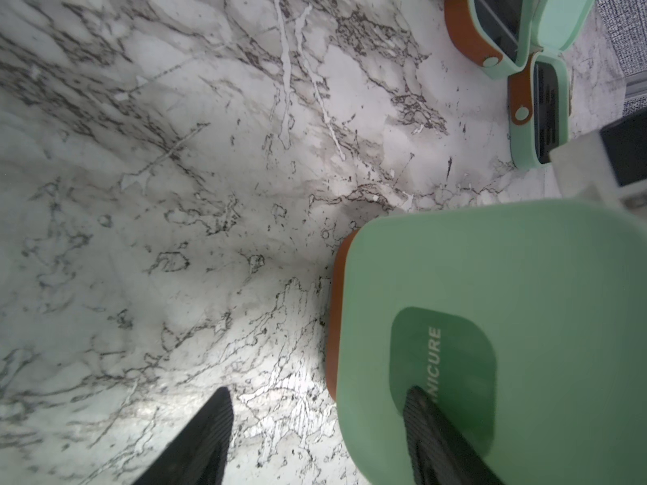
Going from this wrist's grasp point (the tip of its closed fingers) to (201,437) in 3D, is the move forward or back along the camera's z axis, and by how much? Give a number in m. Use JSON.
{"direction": "back", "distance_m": 0.025}

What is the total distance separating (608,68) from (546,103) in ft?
1.05

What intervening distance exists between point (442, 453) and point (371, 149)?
0.505ft

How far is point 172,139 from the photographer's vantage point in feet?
0.37

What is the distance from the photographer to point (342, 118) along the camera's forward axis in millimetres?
165

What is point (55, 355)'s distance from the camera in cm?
9.5

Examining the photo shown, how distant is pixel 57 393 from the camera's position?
0.312 feet

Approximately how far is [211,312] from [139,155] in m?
0.07

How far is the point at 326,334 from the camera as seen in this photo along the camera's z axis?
0.17 metres

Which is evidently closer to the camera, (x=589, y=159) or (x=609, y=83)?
(x=589, y=159)

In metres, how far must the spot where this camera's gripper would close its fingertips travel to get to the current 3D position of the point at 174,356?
0.07

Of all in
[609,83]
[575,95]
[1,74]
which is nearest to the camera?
[1,74]

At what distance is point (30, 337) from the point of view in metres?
0.09

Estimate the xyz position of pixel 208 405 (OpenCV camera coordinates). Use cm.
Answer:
(-3.6, 4.7, 8.1)

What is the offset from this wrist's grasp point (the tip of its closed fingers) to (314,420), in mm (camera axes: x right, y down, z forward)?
(-2, 50, 69)

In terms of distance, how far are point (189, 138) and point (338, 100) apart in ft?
0.29

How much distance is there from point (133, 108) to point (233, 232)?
6.1cm

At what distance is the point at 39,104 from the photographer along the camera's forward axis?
0.296 feet

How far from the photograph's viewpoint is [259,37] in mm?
134

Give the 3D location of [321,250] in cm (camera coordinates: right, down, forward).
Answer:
(-0.1, 0.5, 16.0)

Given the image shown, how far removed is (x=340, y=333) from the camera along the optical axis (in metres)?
0.14

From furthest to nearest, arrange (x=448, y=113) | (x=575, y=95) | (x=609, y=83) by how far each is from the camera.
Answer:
(x=609, y=83) → (x=575, y=95) → (x=448, y=113)

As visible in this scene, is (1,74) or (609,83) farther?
(609,83)

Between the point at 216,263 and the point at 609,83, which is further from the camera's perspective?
the point at 609,83

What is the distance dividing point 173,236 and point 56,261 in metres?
0.04

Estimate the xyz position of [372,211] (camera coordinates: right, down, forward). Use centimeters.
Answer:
(3.2, -1.9, 18.3)

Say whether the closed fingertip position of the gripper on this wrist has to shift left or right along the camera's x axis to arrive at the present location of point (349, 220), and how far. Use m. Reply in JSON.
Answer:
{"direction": "right", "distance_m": 0.020}
